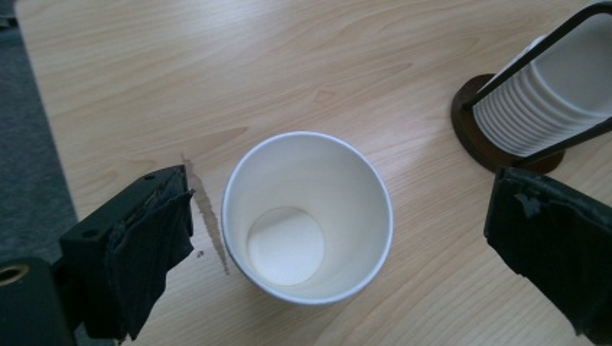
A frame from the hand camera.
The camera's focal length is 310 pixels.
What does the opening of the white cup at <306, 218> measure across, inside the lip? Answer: 7.0 cm.
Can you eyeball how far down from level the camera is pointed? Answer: 65°.
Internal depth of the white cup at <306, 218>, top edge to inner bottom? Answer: 8.8 cm.
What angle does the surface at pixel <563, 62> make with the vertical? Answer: 3°.
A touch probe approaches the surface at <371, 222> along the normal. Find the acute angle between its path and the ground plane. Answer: 4°.
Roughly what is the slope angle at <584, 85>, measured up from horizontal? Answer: 85°.
